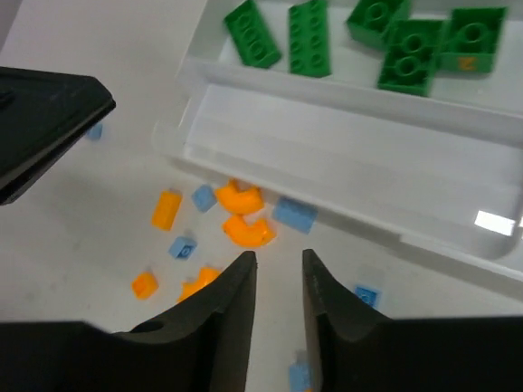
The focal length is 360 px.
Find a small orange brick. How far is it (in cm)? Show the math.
Location: (146, 285)
Edges: (135, 295), (154, 276)
Span in pixels = sqrt((154 - 135)**2 + (295 - 276)**2) = 27 px
Actual span ~ 2.2 cm
Depth = focal length * actual span / span in pixels = 360 * 2.2 / 27 = 29.3 cm
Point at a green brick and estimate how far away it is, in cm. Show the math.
Location: (258, 51)
Edges: (235, 45), (268, 28)
Span in pixels = sqrt((268 - 235)**2 + (45 - 28)**2) = 37 px
Actual span ~ 3.2 cm
Depth = focal length * actual span / span in pixels = 360 * 3.2 / 37 = 31.1 cm
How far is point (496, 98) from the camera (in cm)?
22.0
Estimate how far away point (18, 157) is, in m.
0.138
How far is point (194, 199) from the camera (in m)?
0.292
